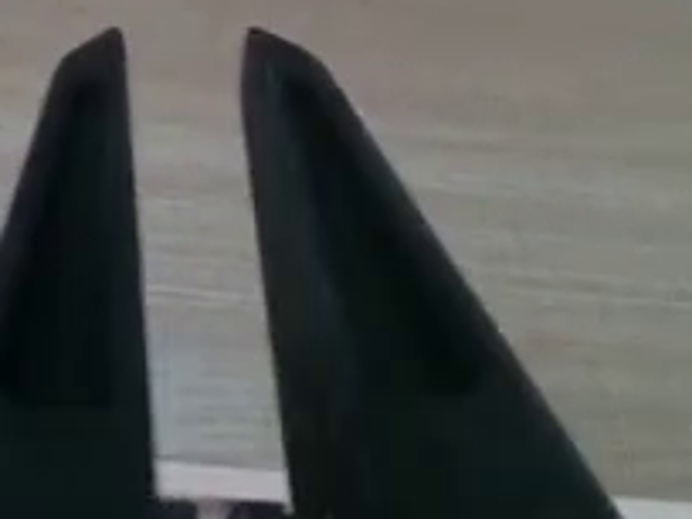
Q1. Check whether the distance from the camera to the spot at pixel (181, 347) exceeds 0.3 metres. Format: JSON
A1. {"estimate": true}

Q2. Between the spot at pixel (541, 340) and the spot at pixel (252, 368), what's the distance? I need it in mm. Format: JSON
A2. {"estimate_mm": 110}

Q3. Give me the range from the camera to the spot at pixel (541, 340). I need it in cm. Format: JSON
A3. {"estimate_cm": 44.1}

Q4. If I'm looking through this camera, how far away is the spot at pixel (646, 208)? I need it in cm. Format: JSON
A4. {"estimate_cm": 48.6}

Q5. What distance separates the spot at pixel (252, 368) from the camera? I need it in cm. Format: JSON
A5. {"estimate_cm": 40.0}

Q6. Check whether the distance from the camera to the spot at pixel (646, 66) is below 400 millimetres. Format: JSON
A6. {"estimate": false}

